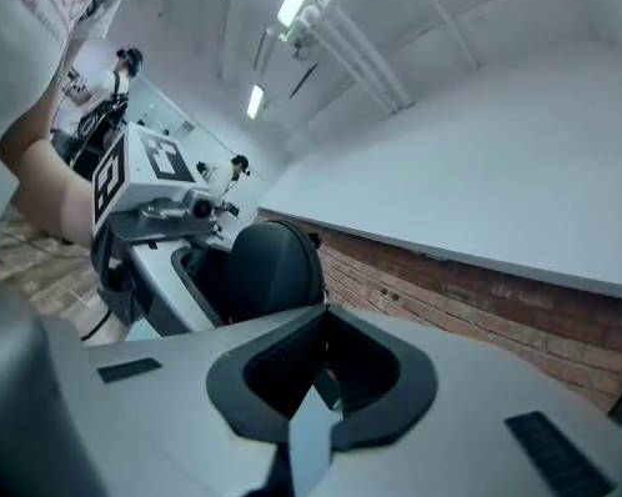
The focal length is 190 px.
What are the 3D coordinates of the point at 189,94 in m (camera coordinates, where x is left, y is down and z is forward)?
(2.628, -3.037, 2.781)

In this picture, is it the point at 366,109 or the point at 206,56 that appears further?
the point at 206,56

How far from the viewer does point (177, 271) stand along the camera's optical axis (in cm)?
11.0

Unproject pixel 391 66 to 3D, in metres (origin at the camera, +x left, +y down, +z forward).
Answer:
(-0.884, -2.022, 1.415)

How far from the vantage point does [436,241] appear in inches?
27.00

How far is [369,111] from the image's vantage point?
2.042 metres

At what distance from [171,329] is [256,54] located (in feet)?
12.144

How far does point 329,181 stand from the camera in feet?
6.405

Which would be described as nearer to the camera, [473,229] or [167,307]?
[167,307]

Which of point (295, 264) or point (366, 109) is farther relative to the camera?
point (366, 109)

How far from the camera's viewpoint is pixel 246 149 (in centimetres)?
376.3

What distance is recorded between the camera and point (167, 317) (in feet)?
0.298

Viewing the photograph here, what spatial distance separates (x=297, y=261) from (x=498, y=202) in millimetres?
837

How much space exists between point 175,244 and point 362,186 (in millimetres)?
1440

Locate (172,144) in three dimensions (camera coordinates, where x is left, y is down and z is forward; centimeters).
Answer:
(13.0, -9.0, 13.8)

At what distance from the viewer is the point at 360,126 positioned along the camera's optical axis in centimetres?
220.0

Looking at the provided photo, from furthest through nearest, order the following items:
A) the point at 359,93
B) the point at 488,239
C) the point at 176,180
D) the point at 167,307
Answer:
the point at 359,93, the point at 488,239, the point at 176,180, the point at 167,307

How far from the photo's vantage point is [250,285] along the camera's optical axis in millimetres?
102

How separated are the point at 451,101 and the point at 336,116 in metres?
1.891

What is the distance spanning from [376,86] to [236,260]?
2394 millimetres

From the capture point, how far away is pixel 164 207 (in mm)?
120

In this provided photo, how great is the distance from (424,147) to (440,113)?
0.443 m

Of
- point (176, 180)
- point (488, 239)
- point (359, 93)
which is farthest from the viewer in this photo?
point (359, 93)
